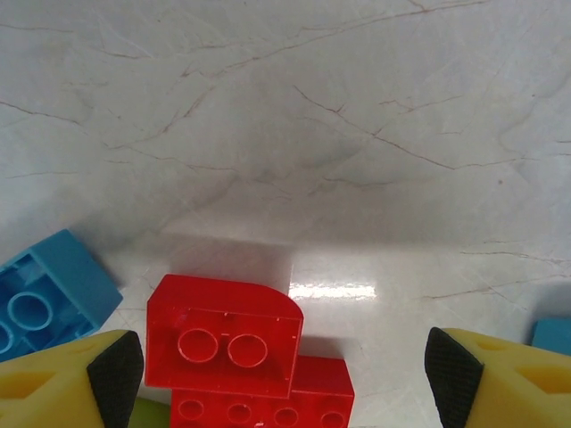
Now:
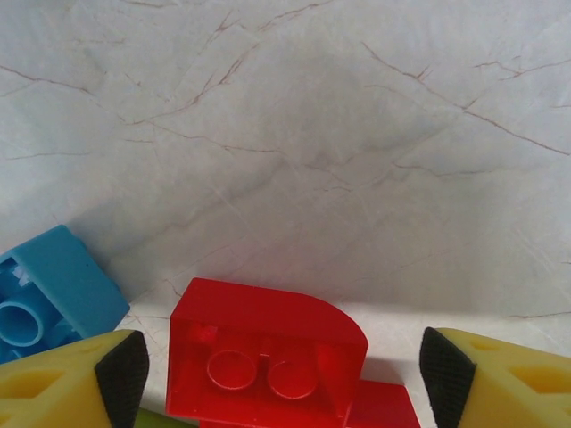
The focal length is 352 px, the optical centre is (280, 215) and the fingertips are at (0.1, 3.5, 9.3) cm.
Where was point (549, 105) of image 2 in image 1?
[435, 132]
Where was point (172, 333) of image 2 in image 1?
[149, 317]
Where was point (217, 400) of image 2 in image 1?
[187, 372]
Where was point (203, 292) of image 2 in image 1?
[175, 284]
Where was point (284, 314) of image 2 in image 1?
[239, 299]
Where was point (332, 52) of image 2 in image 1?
[271, 92]
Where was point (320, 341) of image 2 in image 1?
[270, 319]
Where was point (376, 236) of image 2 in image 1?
[313, 236]
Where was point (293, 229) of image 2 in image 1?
[246, 231]
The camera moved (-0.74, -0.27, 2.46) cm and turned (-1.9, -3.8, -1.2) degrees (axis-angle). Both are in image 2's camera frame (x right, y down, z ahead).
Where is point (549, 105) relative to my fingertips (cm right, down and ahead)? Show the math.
Match in image 1: (435, 132)
Lens distortion: small
Without the rotation = (435, 132) rotated by (1.9, 3.8, 1.2) degrees = (467, 120)
Parallax in x = 467 - 549 = -82 px
Pixels from centre = 467 - 280 = 187 px
Depth = (focal length · move right - pixels from centre · move ahead) / parallax = (352 · (-0.74) - 187 · 2.46) / (-82) = (-260.48 - 460.02) / (-82) = -720.5 / (-82) = 8.8 cm
Right of the camera = (x - centre x) · depth / focal length = (549 - 280) · 8.8 / 352 = 6.7 cm
Down from the camera = (y - centre y) · depth / focal length = (105 - 215) · 8.8 / 352 = -2.8 cm
From the fingertips = (right, down, depth) - fingertips = (6.7, -2.8, 8.8) - (0.1, 3.5, 9.3) = (6.6, -6.3, -0.5) cm
Between the fingers? no
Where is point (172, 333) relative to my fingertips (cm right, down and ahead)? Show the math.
Match in image 1: (149, 317)
Lens distortion: small
Without the rotation = (149, 317) rotated by (1.9, 3.8, 1.2) degrees = (174, 300)
Parallax in y = 300 - 333 = -33 px
Pixels from centre = 300 - 215 = 85 px
Depth = (focal length · move down - pixels from centre · move ahead) / parallax = (352 · (-0.27) - 85 · 2.46) / (-33) = (-95.04 - 209.1) / (-33) = -304.14 / (-33) = 9.2 cm
Right of the camera = (x - centre x) · depth / focal length = (172 - 280) · 9.2 / 352 = -2.8 cm
Down from the camera = (y - centre y) · depth / focal length = (333 - 215) · 9.2 / 352 = 3.1 cm
From the fingertips = (right, down, depth) - fingertips = (-2.8, 3.1, 9.2) - (0.1, 3.5, 9.3) = (-2.9, -0.4, -0.1) cm
Between the fingers? maybe
